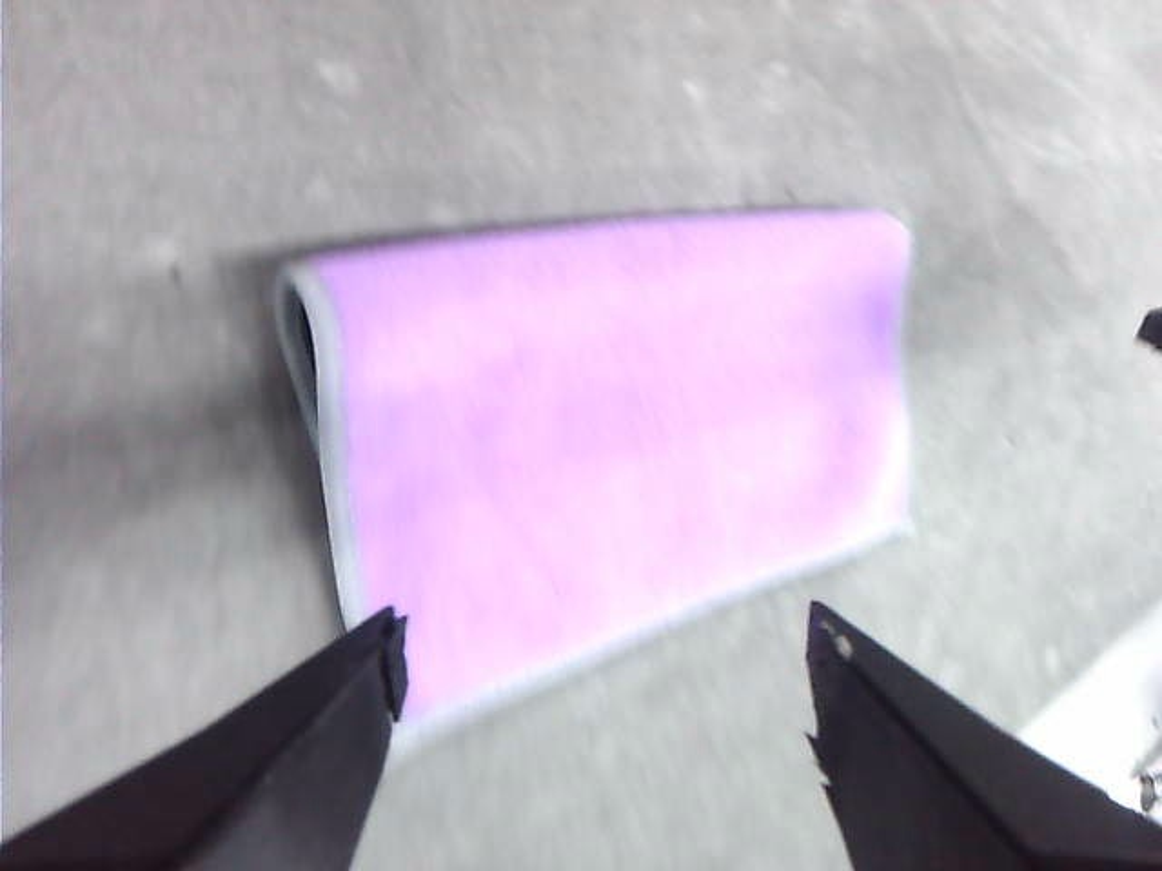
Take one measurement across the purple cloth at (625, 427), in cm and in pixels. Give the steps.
True size: about 13.0 cm
Endpoints: (581, 223), (668, 625)
Apparent size = sqrt((668 - 581)^2 + (625 - 223)^2) = 411 px
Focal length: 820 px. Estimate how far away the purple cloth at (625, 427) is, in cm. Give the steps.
Distance from the camera = focal length * true size / apparent size = 820 * 13.0 / 411 = 25.9 cm
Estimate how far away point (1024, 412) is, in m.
0.407
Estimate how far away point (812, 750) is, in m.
0.304
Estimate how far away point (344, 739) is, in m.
0.099
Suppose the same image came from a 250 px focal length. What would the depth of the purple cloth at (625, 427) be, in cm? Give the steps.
Distance from the camera = focal length * true size / apparent size = 250 * 13.0 / 411 = 7.9 cm
